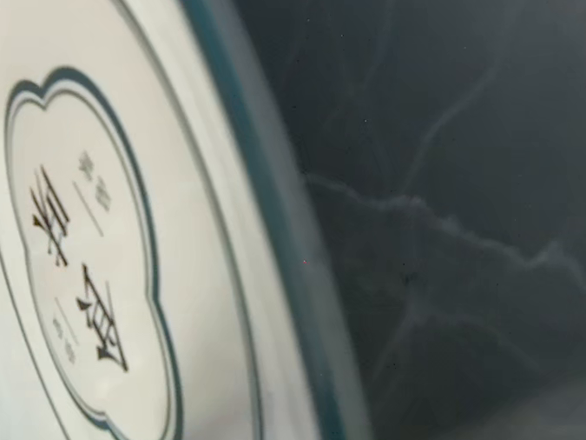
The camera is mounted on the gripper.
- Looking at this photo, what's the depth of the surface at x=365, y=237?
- It's roughly 9.0 cm from the lens.
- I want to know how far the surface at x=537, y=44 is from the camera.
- 6.9 cm from the camera.
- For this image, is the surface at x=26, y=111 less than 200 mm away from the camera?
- yes
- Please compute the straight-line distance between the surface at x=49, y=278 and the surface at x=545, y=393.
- Best guess: 11.1 cm.
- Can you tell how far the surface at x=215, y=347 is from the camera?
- About 9.9 cm.
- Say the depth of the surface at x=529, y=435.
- The depth is 8.3 cm.
